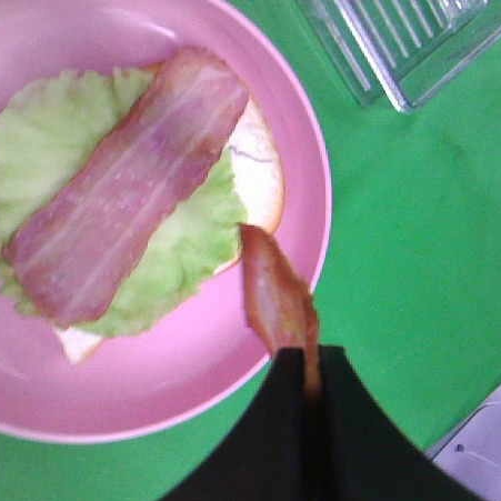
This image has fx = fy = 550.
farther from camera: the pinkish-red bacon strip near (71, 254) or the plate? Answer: The plate
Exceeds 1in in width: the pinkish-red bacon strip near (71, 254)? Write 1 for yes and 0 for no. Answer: 1
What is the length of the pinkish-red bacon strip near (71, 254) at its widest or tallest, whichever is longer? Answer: Around 5.3in
